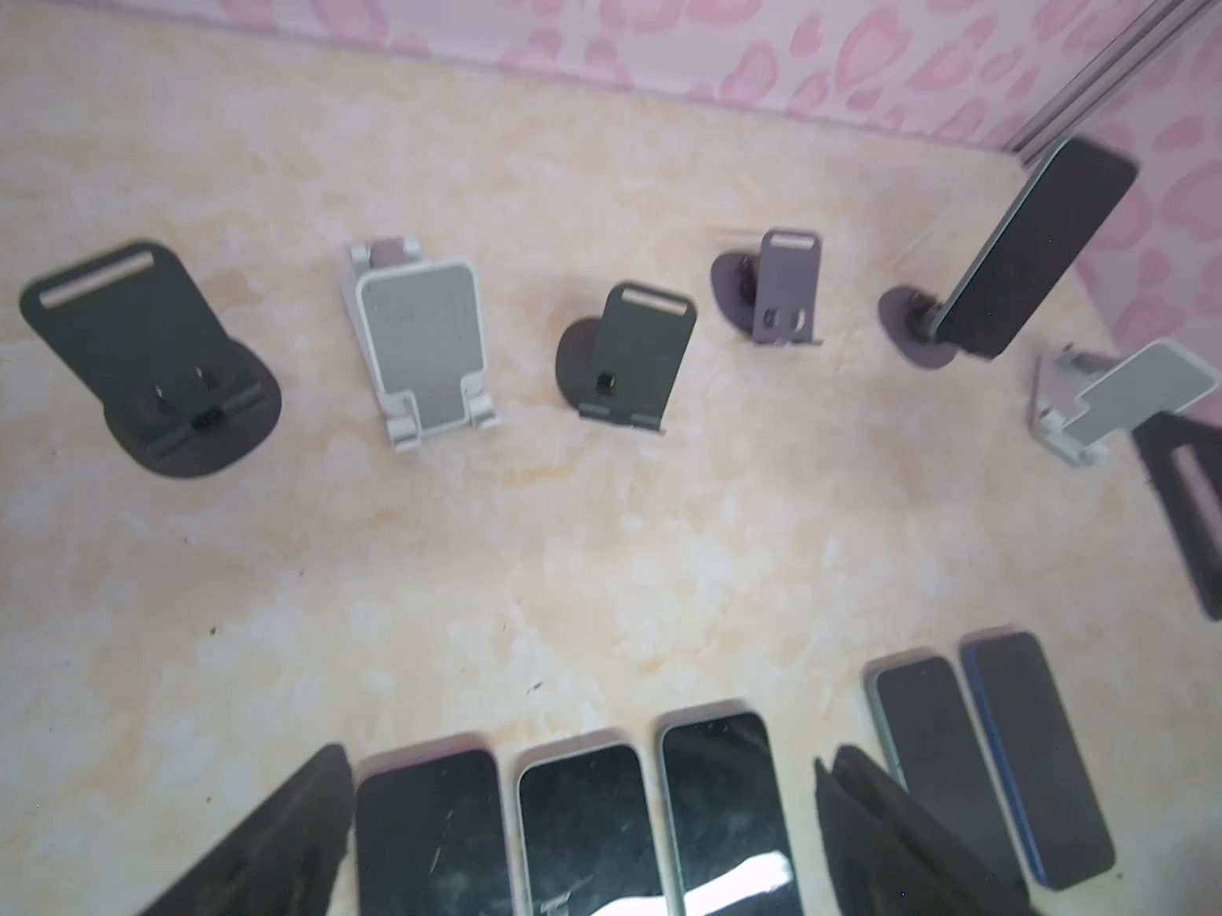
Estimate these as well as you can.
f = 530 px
Trimming one side off the image so that the black stand near 191,399 is cut out, which side goes, the right or left?
Left.
Scanning this image left to right, as in English, would you reach the phone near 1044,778 before or after the centre?
After.
